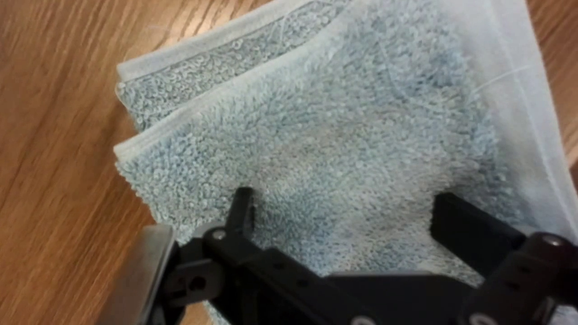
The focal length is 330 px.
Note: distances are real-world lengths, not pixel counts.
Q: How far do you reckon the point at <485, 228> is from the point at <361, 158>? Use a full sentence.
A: The direct distance between the point at <485, 228> and the point at <361, 158> works out to 0.055m.
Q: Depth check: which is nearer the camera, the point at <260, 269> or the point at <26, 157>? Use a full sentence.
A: Looking at the point at <260, 269> and the point at <26, 157>, the camera sits closer to the point at <260, 269>.
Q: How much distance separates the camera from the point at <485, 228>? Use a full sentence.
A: Looking through the camera, the point at <485, 228> is about 0.123m away.
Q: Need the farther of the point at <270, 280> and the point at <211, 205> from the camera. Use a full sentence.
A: Measured from the camera, the farther of the point at <270, 280> and the point at <211, 205> is the point at <211, 205>.
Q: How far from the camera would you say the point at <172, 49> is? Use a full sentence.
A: Along the camera's viewing axis, the point at <172, 49> is 0.150m out.
